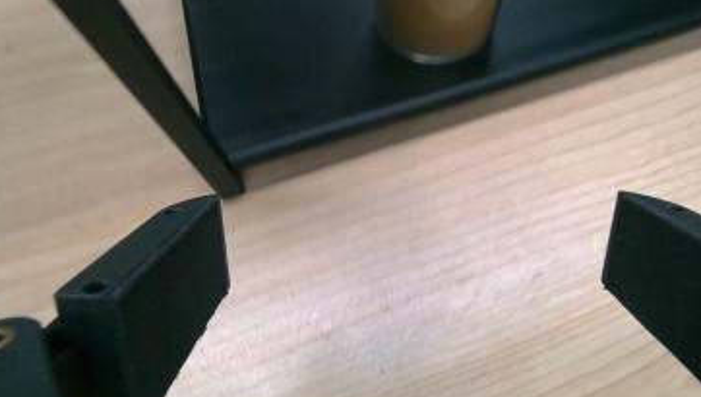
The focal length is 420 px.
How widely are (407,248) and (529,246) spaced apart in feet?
0.131

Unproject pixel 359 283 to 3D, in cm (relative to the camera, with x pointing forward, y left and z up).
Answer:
(13.4, -0.3, -2.7)

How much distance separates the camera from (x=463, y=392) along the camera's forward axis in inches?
4.64

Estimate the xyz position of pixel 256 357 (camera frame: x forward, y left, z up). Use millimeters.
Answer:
(127, 28, -47)

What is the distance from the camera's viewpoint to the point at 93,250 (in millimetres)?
148

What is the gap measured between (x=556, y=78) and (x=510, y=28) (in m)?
0.032

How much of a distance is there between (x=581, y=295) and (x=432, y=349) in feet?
0.163

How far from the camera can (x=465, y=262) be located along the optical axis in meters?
0.135

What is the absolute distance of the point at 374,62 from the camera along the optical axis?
0.176m

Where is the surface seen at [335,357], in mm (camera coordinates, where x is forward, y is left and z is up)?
(125, 4, -46)

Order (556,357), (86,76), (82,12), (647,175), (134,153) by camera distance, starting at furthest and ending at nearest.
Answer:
(86,76), (134,153), (647,175), (556,357), (82,12)

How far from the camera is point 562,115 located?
0.521 ft

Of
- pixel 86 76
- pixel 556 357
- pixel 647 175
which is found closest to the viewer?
pixel 556 357

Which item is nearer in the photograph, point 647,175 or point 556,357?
point 556,357

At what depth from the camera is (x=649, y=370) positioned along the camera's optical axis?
4.57 inches

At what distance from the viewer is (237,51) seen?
0.612ft

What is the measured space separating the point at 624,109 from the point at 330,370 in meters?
0.146

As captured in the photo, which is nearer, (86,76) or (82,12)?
(82,12)

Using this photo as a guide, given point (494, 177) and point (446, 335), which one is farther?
point (494, 177)

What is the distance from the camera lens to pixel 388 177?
0.497ft

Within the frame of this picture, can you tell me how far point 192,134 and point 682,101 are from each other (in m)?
0.182

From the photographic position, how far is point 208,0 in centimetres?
20.8

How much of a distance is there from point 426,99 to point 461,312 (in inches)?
3.16
